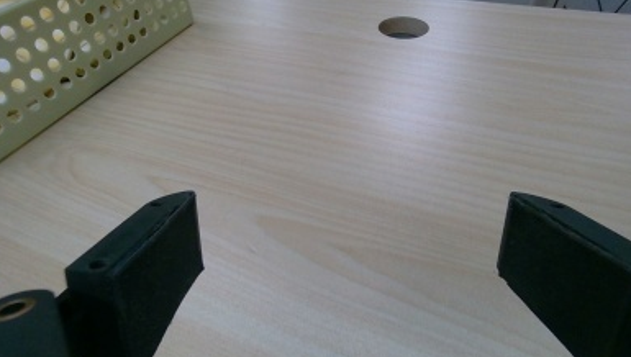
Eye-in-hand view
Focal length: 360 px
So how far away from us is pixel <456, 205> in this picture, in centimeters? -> That's 20.6 centimeters.
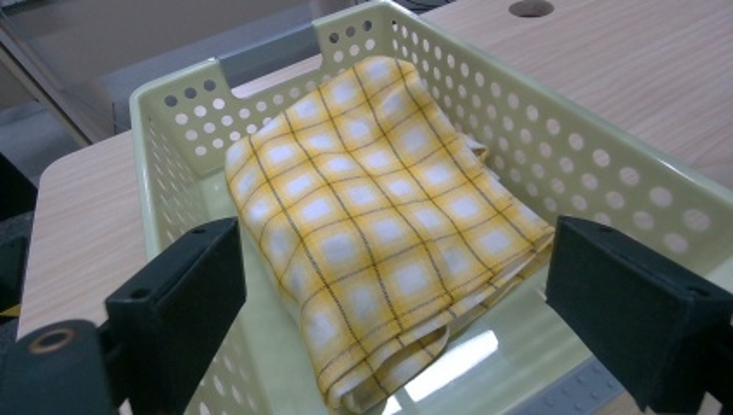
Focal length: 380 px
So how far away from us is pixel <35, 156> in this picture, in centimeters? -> That's 160.1 centimeters.
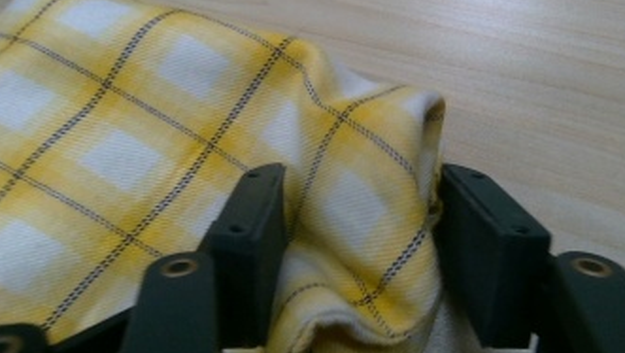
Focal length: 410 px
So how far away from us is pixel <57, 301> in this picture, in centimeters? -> That's 9.7 centimeters.
